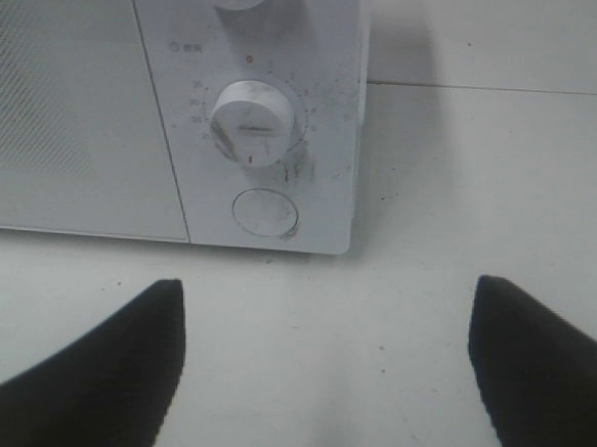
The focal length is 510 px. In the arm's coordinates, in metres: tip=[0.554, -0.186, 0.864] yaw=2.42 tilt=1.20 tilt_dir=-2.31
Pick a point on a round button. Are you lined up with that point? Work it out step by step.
Round button: pixel (264, 212)
Spot straight below the gripper: below the picture
Offset right in the picture ≈ -0.026 m
Offset up in the picture ≈ 0.126 m
Picture right, in the arm's axes = (cos(yaw), sin(yaw)) = (cos(2.42), sin(2.42)) = (-0.751, 0.661)
Picture up, in the arm's axes = (-sin(yaw), cos(yaw)) = (-0.661, -0.751)
Move = offset right · picture right + offset up · picture up = -0.026 · (-0.751, 0.661) + 0.126 · (-0.661, -0.751) = (-0.064, -0.112) m
New position = tip + move = (0.554, -0.186) + (-0.064, -0.112) = (0.490, -0.298) m
Length of the move = √((-0.064)² + (-0.112)²) = 0.129 m
Lined up (within 0.02 m)? 0.129 ≥ 0.02, so no
